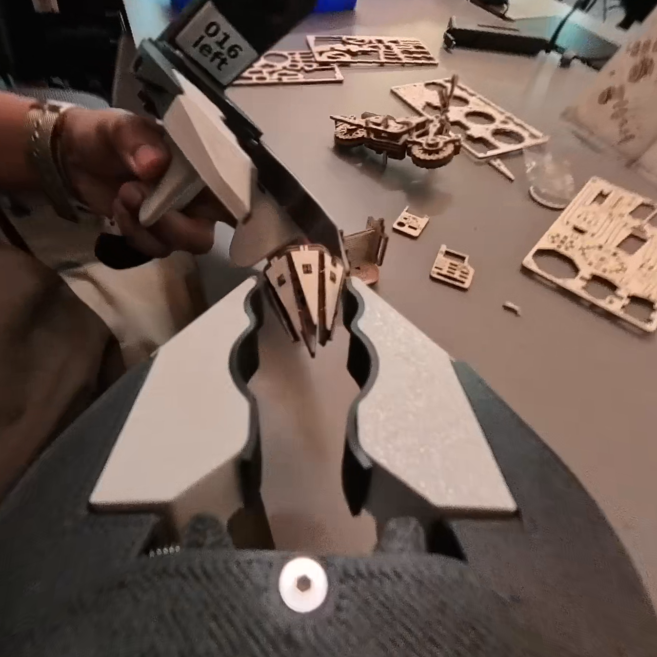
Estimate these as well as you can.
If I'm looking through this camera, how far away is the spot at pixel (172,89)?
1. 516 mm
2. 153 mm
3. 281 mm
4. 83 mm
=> 2
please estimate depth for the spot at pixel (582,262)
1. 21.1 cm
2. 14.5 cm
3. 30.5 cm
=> 3
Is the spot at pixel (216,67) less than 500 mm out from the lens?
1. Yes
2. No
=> 1
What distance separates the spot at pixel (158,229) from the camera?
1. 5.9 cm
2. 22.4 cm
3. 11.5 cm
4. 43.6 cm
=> 2
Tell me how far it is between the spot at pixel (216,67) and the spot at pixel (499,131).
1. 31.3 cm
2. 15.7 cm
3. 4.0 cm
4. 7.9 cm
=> 1
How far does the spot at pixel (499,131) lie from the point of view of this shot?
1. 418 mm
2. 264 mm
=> 1
